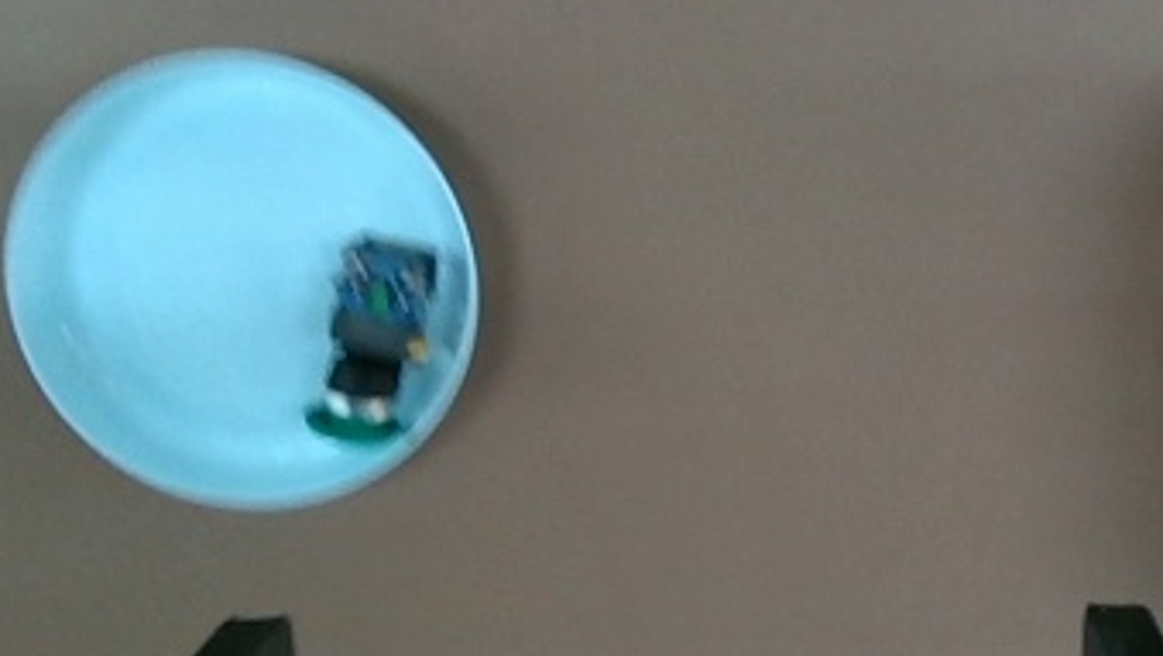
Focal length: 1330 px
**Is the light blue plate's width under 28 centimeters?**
Yes.

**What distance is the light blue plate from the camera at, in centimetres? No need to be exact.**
54 centimeters.

